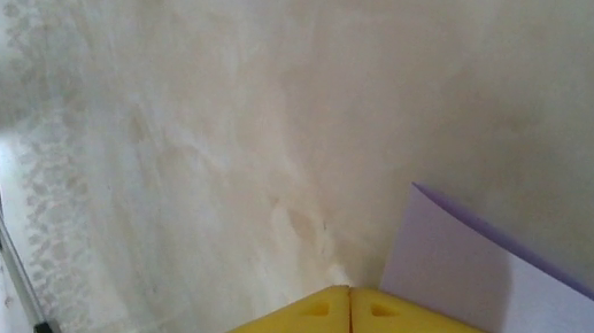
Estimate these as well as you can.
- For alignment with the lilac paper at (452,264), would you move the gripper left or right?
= right
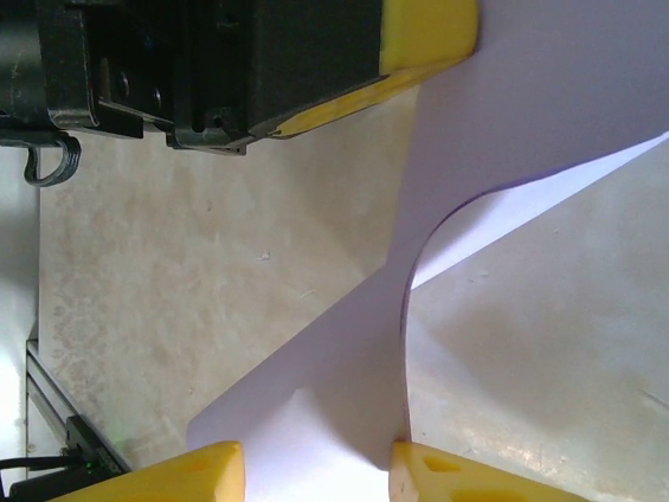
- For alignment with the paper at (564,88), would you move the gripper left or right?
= right
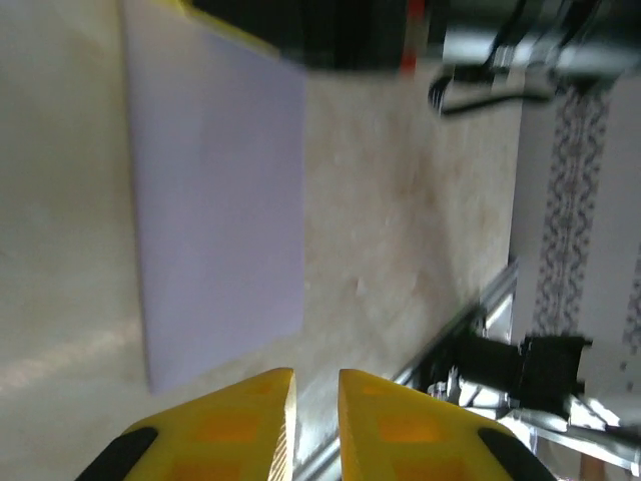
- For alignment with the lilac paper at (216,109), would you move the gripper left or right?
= left
